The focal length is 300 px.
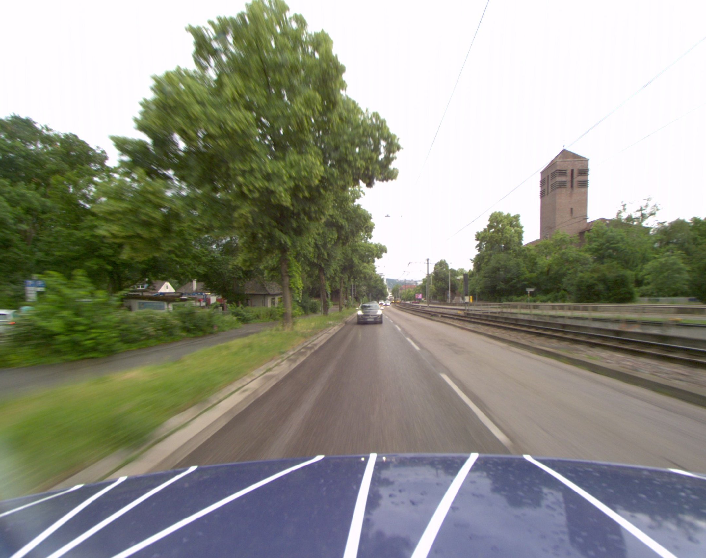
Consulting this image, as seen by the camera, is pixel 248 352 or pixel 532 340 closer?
pixel 248 352

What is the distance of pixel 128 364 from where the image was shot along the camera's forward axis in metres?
7.96

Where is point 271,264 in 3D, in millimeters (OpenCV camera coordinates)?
(-5406, -902, 20892)

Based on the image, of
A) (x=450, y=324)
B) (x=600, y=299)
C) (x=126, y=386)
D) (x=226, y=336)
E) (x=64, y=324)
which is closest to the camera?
(x=126, y=386)

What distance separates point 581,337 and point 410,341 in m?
6.36

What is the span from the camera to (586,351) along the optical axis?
26.5ft

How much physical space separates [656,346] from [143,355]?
1565 centimetres

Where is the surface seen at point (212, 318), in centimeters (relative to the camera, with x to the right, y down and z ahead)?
(-650, 191, 1442)

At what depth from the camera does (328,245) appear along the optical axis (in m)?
20.9

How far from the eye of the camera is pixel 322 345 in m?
11.0

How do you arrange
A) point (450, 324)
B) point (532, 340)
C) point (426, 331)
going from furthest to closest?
point (450, 324)
point (426, 331)
point (532, 340)

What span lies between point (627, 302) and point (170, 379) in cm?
4197

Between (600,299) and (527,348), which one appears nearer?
(527,348)

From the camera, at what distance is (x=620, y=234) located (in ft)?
142

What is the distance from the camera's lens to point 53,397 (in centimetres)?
475

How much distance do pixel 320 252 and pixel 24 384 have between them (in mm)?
15816

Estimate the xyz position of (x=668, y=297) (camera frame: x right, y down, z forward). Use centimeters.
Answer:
(3061, 178, 2681)

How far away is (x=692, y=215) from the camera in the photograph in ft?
143

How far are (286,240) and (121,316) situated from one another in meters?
5.77

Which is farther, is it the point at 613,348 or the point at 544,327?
the point at 544,327

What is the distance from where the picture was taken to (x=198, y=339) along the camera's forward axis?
43.0 ft

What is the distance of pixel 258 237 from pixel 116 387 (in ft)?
22.3

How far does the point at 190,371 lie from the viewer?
7042 mm
